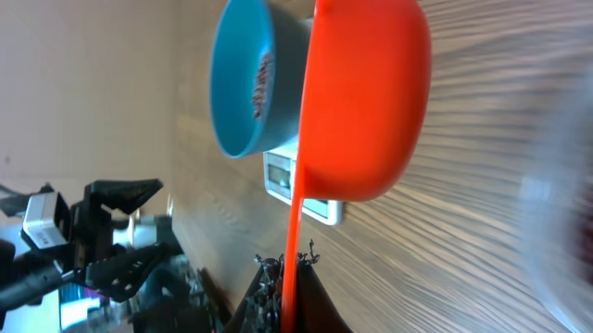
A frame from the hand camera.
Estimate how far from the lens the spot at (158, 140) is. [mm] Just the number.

1026

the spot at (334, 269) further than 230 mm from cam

Yes.

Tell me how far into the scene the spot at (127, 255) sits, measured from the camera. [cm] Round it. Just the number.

32

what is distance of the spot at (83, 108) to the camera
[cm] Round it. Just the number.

89

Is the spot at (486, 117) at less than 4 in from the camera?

No.

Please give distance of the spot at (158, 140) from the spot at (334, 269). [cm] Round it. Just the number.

88

